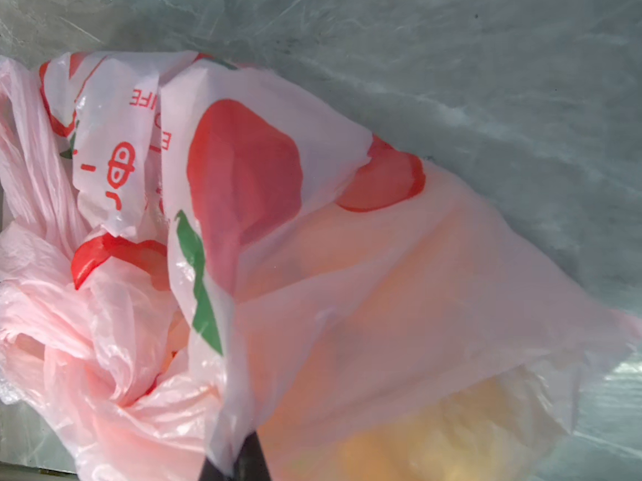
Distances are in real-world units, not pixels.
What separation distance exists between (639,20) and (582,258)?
9.2 cm

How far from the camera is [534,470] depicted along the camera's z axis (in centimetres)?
20.8

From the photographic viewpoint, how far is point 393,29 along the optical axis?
20.6cm

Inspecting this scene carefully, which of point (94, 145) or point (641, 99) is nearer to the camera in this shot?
point (94, 145)

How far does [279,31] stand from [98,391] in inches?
8.17

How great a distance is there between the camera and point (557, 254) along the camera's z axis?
7.83 inches

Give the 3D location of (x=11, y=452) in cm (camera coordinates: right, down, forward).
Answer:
(-36.8, 24.0, 37.8)

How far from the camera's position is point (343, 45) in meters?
0.214

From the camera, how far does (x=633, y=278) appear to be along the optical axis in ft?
0.631

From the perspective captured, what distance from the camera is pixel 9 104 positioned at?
0.455 ft

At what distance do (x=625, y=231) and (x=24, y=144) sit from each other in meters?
0.257

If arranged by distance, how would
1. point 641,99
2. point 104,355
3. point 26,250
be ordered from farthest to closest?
point 641,99, point 26,250, point 104,355

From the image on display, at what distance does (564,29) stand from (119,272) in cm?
20.9

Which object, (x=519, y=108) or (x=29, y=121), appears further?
(x=519, y=108)

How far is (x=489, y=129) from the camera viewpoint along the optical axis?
0.200 m

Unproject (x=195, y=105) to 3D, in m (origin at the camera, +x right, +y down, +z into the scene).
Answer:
(-0.037, -0.037, 0.102)

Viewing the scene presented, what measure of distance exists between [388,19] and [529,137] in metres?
0.088

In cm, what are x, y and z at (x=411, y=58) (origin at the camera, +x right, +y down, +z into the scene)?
(4.3, -8.8, 20.6)

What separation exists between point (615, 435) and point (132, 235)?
22.4 centimetres

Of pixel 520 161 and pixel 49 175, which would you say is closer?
pixel 49 175

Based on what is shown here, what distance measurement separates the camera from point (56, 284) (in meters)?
0.118

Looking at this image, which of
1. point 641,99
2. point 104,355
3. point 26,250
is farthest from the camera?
point 641,99

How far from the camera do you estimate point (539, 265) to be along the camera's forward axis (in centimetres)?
19.6
